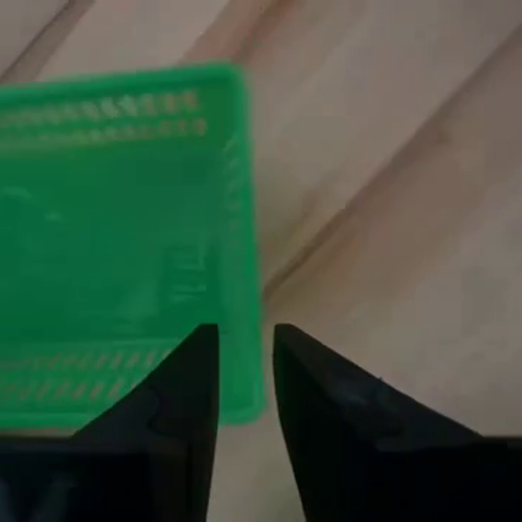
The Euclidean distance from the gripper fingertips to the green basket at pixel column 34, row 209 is 14cm.
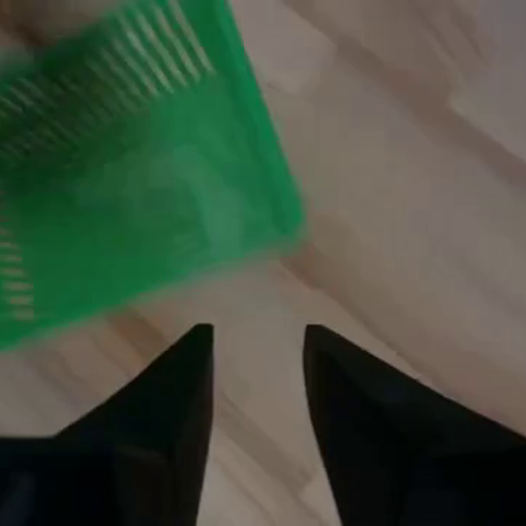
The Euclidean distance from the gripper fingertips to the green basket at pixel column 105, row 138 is 22cm.
